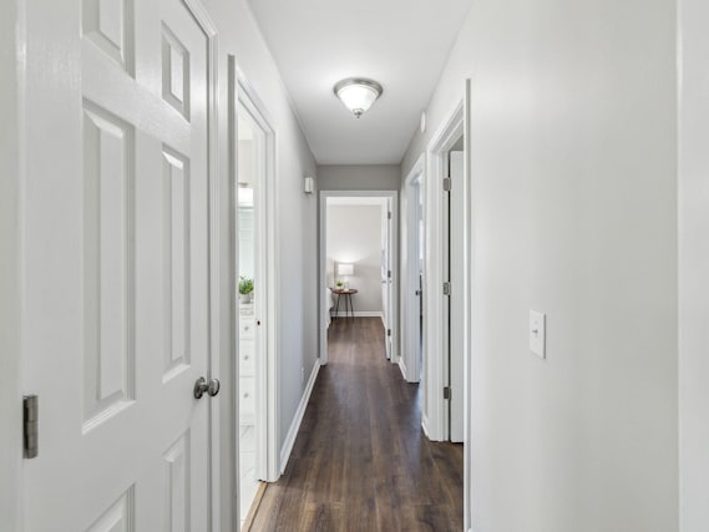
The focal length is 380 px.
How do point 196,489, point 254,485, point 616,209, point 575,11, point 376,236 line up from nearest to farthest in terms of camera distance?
1. point 616,209
2. point 575,11
3. point 196,489
4. point 254,485
5. point 376,236

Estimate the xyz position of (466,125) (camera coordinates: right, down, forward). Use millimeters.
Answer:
(523, -653, 1742)

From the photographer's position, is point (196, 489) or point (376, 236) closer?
point (196, 489)

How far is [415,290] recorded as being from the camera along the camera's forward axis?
408 cm

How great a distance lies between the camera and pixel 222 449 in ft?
4.73

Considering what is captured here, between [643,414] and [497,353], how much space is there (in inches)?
28.9

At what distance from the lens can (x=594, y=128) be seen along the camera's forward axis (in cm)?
79

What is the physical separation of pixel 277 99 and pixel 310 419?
7.89 feet

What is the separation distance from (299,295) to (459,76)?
208 cm

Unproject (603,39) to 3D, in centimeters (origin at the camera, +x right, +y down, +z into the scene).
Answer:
(51, -46, 76)

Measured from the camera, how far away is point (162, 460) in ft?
3.26

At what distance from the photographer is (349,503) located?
2.04m

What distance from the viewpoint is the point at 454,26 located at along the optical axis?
1870mm

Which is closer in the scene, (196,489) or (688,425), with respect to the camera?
(688,425)

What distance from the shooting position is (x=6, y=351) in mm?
538

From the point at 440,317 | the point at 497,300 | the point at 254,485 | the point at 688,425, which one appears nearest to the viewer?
the point at 688,425

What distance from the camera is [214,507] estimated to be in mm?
1315

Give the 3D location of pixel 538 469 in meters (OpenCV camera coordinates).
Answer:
(0.52, 0.57, 1.05)

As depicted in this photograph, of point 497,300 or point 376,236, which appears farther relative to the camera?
point 376,236

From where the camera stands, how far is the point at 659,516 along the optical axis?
2.03 feet

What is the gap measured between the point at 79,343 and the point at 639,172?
1.05 metres

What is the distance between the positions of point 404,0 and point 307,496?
2534mm

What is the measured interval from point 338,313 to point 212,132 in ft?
23.8
